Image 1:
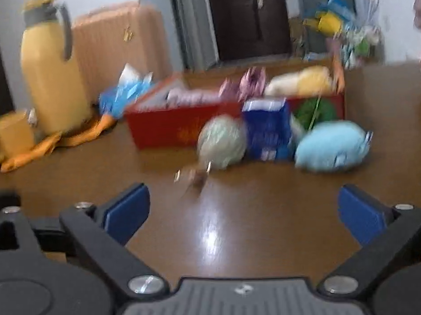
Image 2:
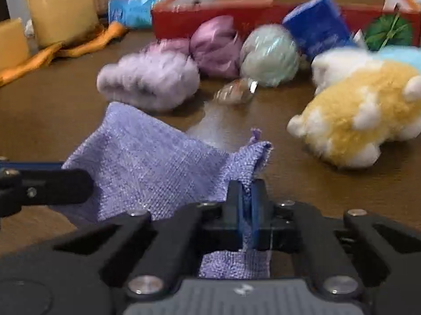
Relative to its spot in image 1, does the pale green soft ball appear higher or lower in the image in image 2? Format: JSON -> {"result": "higher"}
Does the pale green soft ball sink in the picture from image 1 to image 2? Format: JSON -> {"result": "no"}
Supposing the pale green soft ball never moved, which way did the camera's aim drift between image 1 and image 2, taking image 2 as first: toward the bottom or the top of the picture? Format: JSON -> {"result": "the top"}
